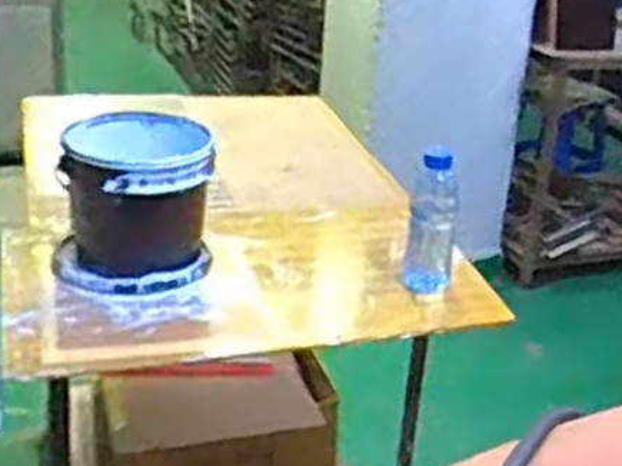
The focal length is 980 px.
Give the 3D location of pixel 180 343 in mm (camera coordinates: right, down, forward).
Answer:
(-167, 145, 1314)

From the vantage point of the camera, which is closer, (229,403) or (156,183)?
(156,183)

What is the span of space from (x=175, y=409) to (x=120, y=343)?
25.77 inches

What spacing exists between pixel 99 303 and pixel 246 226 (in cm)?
32.0

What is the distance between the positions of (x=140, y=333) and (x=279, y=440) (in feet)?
2.58

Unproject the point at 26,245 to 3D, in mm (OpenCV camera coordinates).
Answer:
(-399, 17, 1455)

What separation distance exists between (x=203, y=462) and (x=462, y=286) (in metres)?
0.80

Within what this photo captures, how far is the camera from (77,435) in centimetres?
228.9

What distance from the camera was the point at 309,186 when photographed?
1851 mm

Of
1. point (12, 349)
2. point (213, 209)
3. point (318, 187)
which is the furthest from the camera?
point (318, 187)

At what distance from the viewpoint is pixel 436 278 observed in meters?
1.40

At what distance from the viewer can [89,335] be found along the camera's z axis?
50.98 inches

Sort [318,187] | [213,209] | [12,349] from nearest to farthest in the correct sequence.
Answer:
[12,349]
[213,209]
[318,187]

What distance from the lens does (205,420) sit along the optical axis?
1.95 meters

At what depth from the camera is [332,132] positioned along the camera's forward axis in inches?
73.78

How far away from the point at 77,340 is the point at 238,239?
374 millimetres

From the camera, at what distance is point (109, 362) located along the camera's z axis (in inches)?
49.31

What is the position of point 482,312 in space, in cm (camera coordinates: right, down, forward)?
(24.4, 11.3, 137.7)

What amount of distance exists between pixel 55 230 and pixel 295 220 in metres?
0.36

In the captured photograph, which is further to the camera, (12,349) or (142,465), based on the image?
(142,465)

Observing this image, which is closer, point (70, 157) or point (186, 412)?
point (70, 157)

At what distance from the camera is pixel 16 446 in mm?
2174

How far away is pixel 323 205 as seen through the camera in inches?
72.26
